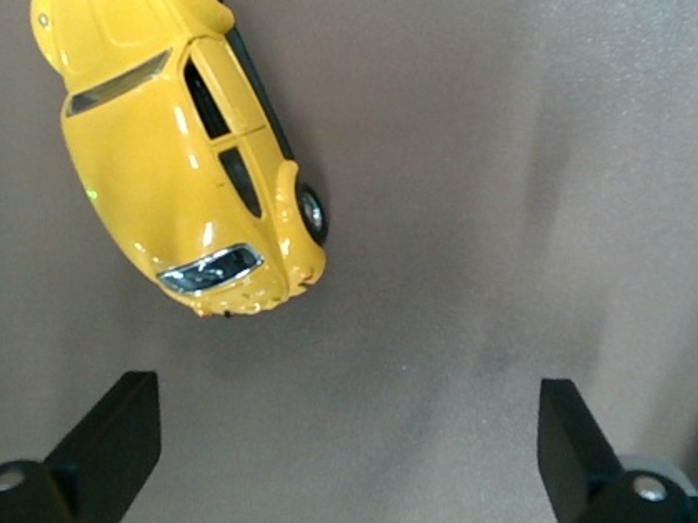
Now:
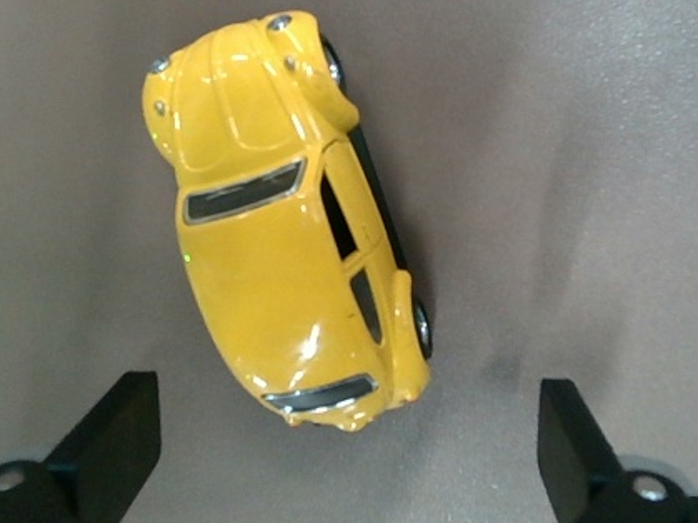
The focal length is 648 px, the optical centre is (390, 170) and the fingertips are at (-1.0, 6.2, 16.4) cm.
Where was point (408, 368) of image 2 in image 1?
[298, 250]
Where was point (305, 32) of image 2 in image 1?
out of view
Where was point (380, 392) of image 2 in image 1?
[268, 267]
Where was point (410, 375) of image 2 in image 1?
[301, 256]
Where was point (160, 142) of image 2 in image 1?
[48, 53]
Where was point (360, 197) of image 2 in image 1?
[235, 87]
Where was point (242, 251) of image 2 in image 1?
[116, 134]
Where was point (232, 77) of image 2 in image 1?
out of view
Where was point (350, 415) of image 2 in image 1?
[249, 293]
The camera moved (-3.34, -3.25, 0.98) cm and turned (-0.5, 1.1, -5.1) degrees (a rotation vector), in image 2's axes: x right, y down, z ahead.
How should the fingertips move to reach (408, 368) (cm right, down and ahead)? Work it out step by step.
Same point in image 1: (298, 250)
Lens distortion: small
Corrected for the turn = (298, 250) rotated by (0.5, -1.1, 5.1) degrees = (279, 235)
Parallax in y = 235 - 368 = -133 px
Pixels from centre = 235 - 170 = 65 px
Depth = (focal length × move down - pixels from centre × move ahead) / parallax = (648 × (-3.25) - 65 × 0.98) / (-133) = (-2106 - 63.7) / (-133) = -2169.7 / (-133) = 16.3 cm
Right of the camera = (x - centre x) × depth / focal length = (408 - 390) × 16.3 / 648 = 0.5 cm
Down from the camera = (y - centre y) × depth / focal length = (368 - 170) × 16.3 / 648 = 5.0 cm
From the fingertips = (right, down, depth) - fingertips = (0.5, 5.0, 16.3) - (-1.0, 6.2, 16.4) = (1.5, -1.2, -0.1) cm
Between the fingers? maybe
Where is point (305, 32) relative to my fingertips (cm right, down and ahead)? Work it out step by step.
Same point in image 1: out of view, so can't triangulate
Depth by eye ≈ 14.7 cm
Right of the camera = (x - centre x) × depth / focal length = (305 - 390) × 14.7 / 648 = -1.9 cm
Down from the camera = (y - centre y) × depth / focal length = (32 - 170) × 14.7 / 648 = -3.1 cm
From the fingertips = (right, down, depth) - fingertips = (-1.9, -3.1, 14.7) - (-1.0, 6.2, 16.4) = (-0.9, -9.3, -1.7) cm
Between the fingers? no
